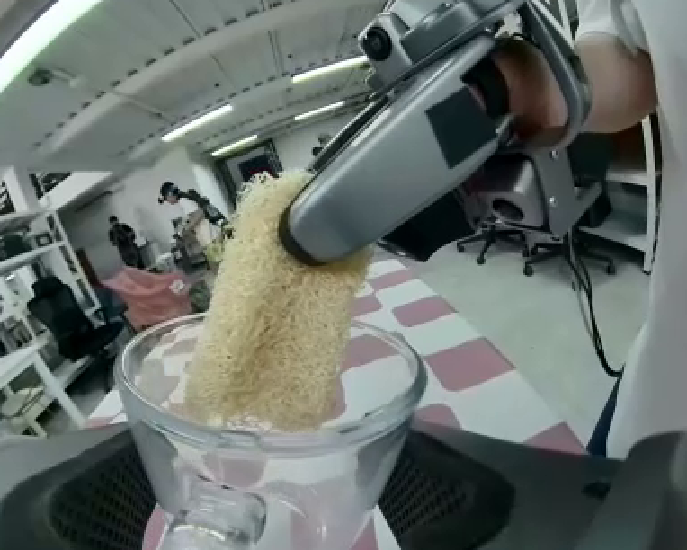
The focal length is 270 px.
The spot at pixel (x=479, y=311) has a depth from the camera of 1.831 m.
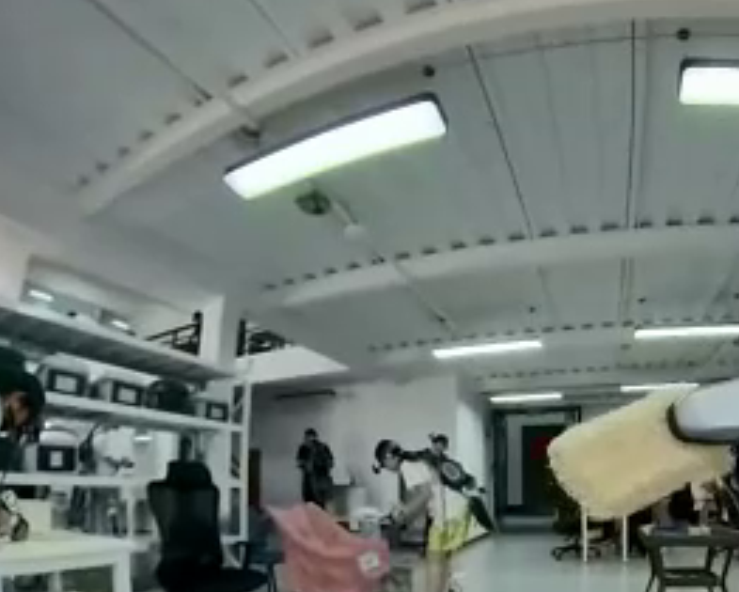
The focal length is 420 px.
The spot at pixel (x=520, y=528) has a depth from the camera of 4.393 m.
